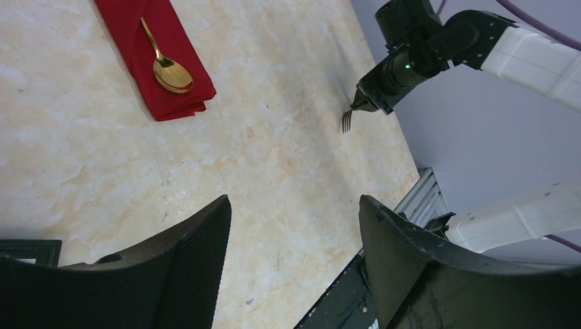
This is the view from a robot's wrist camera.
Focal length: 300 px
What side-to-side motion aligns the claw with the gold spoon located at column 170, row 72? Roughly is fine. 15 cm left to line up with the gold spoon located at column 170, row 72.
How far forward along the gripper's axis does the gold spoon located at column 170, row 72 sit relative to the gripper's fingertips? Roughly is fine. 22 cm ahead.
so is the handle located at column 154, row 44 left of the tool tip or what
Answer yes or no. yes
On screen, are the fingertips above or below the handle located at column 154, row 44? The fingertips appear below the handle located at column 154, row 44 in the image.
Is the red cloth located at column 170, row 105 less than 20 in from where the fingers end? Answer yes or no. yes
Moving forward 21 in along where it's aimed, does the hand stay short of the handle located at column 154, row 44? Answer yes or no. no
